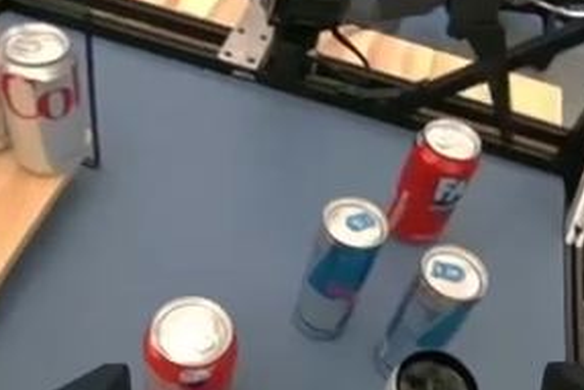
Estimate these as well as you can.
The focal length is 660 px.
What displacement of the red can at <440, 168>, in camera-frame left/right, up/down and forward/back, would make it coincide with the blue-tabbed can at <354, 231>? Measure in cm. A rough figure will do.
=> 9 to the left, 7 down, 10 back
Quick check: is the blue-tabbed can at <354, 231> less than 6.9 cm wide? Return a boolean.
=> true
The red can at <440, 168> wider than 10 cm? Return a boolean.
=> false
